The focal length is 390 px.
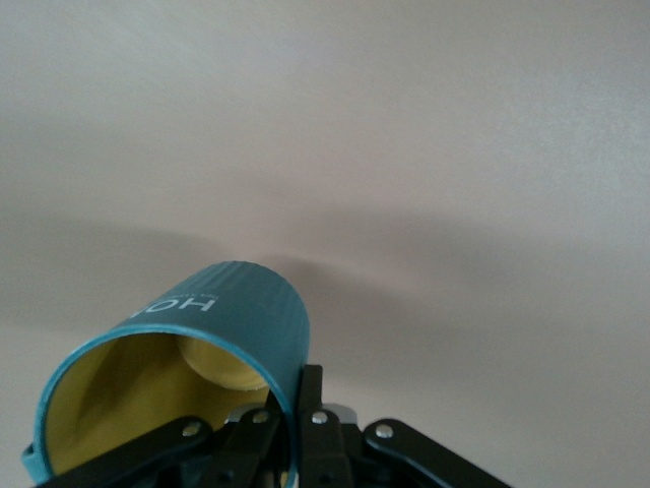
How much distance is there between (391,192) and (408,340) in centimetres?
11.8

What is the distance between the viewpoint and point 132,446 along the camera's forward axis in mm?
103

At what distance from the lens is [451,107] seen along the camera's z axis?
0.262m

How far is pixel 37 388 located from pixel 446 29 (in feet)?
1.324

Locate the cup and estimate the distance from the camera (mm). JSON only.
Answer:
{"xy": [219, 326], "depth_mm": 123}

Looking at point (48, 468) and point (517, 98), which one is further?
point (517, 98)

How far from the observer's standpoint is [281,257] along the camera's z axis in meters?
0.288

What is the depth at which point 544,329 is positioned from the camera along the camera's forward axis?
1.021 ft

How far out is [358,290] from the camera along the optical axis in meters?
0.297

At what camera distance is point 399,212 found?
0.923 feet

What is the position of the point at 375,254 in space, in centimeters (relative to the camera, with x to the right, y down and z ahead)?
(3.5, 0.7, 28.9)

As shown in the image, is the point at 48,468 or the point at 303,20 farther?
the point at 303,20

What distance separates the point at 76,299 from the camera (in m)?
0.292

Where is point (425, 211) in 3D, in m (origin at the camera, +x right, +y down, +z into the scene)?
(0.070, -0.024, 0.282)

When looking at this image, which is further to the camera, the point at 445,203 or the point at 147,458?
the point at 445,203

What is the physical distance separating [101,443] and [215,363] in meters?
0.070

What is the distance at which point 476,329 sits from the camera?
1.015 feet

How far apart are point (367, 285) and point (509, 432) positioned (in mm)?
189
